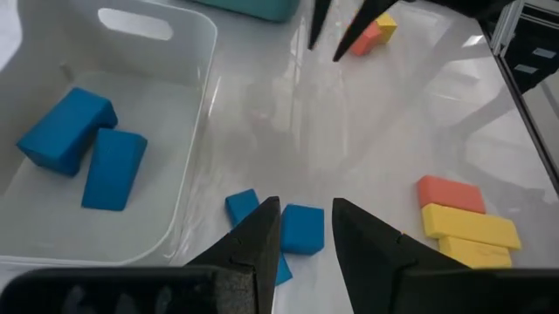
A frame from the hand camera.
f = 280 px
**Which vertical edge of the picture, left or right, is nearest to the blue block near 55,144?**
Left

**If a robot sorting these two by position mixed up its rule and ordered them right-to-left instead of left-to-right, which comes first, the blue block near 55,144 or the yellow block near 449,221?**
The yellow block

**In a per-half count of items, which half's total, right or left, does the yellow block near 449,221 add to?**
Right

